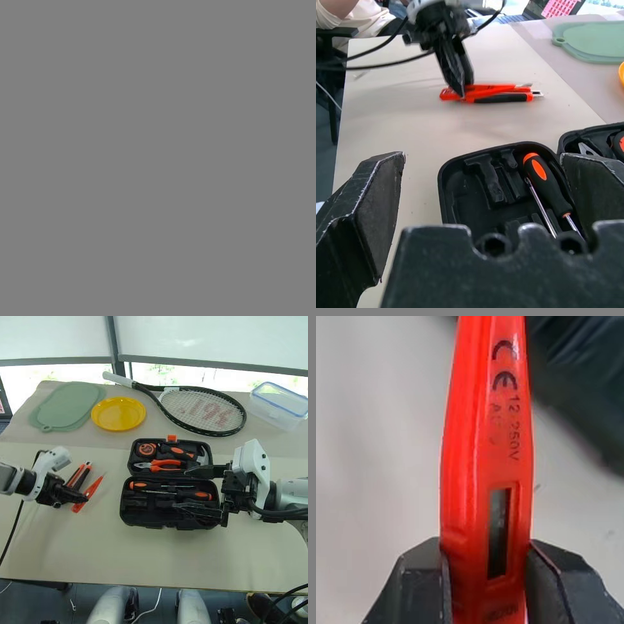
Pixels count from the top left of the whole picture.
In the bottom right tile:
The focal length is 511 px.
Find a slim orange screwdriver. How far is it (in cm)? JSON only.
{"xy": [484, 476], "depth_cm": 8.6}
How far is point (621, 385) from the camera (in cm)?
17.0
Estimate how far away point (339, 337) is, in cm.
15.4
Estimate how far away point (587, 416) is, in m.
0.164
